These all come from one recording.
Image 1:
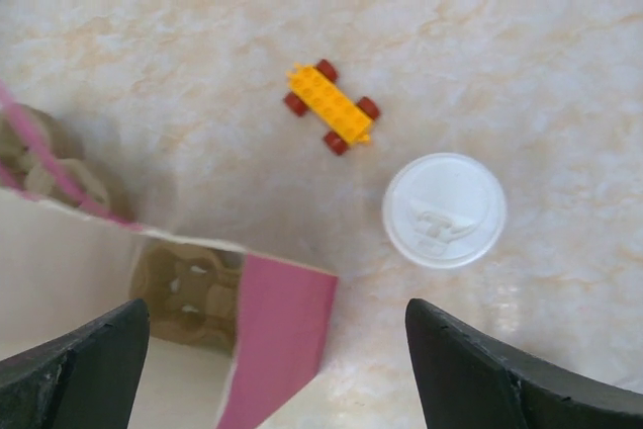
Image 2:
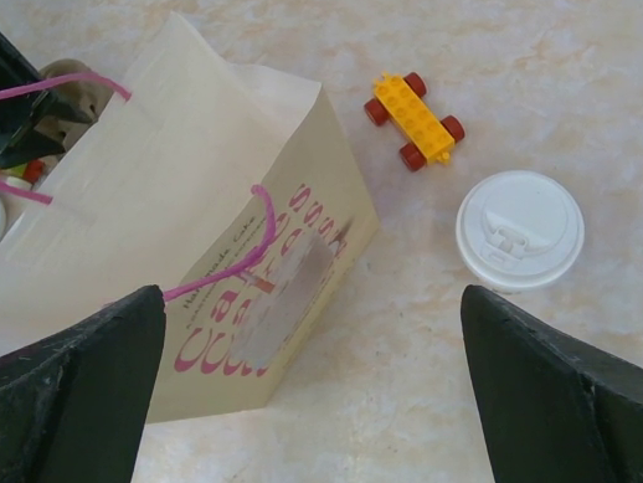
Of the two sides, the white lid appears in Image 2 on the right.
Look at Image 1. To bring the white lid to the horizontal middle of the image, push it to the left.
